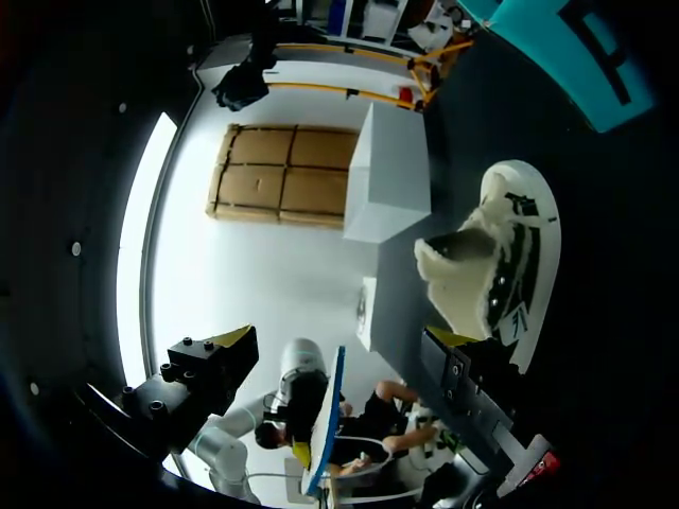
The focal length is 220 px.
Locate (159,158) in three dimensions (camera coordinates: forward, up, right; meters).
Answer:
(1.366, 0.822, -1.598)

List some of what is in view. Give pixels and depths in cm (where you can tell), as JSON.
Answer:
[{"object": "shoe", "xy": [490, 266], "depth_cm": 14.7}, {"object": "insole", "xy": [323, 422]}]

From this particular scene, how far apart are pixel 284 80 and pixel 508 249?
2.400m

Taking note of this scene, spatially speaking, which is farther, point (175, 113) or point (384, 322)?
point (175, 113)

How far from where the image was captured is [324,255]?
160.4cm

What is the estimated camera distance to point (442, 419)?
0.263 metres

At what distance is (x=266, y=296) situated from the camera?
1.527 metres

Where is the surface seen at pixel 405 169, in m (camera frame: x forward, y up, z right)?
(0.449, 0.178, 0.140)

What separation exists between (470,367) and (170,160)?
2.337 m

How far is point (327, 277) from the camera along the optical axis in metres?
1.595

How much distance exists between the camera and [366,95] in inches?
47.90

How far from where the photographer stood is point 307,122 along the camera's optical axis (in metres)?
1.644

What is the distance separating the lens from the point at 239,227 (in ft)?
5.066

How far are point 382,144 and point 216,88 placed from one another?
4.803 ft

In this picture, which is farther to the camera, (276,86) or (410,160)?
(276,86)

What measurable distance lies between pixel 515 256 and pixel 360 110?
1.993 m

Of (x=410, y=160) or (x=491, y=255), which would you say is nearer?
(x=491, y=255)

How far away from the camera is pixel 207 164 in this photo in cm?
155.2
